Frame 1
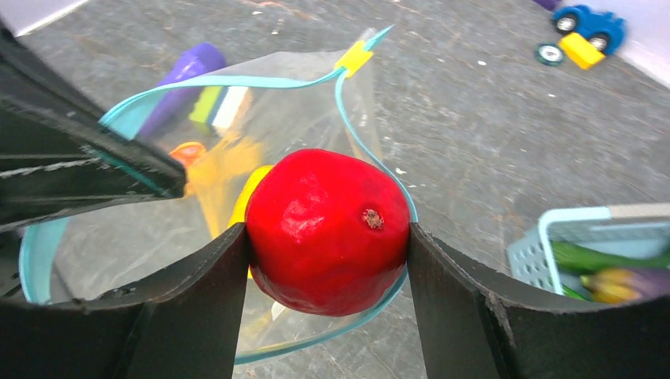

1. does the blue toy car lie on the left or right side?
right
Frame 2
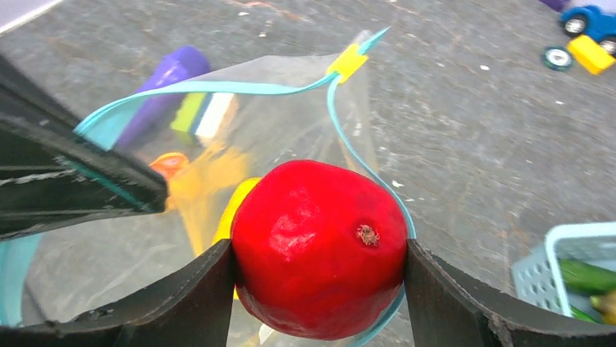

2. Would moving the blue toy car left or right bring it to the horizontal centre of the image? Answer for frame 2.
left
